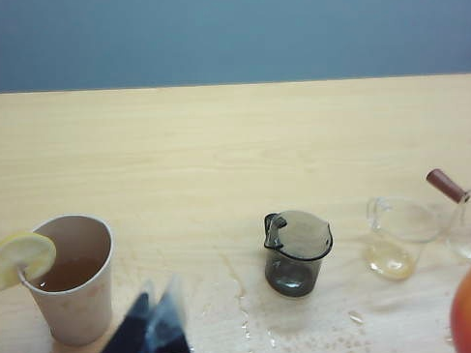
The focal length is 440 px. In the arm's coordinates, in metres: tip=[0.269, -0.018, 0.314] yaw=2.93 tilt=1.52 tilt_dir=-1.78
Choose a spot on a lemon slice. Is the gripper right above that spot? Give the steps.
Lemon slice: at (16, 259)
Spot straight below the gripper: below the picture
Offset right in the picture: about -0.131 m
Offset up in the picture: about 0.167 m
Picture right, in the arm's axes = (cos(yaw), sin(yaw)) = (cos(2.93), sin(2.93)) = (-0.978, 0.210)
Picture up, in the arm's axes = (-sin(yaw), cos(yaw)) = (-0.210, -0.978)
Move = offset right * picture right + offset up * picture up = -0.131 * (-0.978, 0.210) + 0.167 * (-0.210, -0.978) = (0.093, -0.191) m
New position = tip + move = (0.269, -0.018) + (0.093, -0.191) = (0.362, -0.209) m
Distance to move = sqrt(0.093^2 + (-0.191)^2) = 0.212 m
Lined up (within 0.02 m)? 0.212 >= 0.02, so no
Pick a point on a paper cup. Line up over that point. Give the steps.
Paper cup: at (79, 290)
Spot straight below the gripper: below the picture
Offset right in the picture: about -0.083 m
Offset up in the picture: about 0.151 m
Picture right, in the arm's axes = (cos(yaw), sin(yaw)) = (cos(2.93), sin(2.93)) = (-0.978, 0.210)
Picture up, in the arm's axes = (-sin(yaw), cos(yaw)) = (-0.210, -0.978)
Move = offset right * picture right + offset up * picture up = -0.083 * (-0.978, 0.210) + 0.151 * (-0.210, -0.978) = (0.049, -0.165) m
New position = tip + move = (0.269, -0.018) + (0.049, -0.165) = (0.318, -0.183) m
Distance to move = sqrt(0.049^2 + (-0.165)^2) = 0.172 m
Lined up already (within 0.02 m)? 0.172 >= 0.02, so no
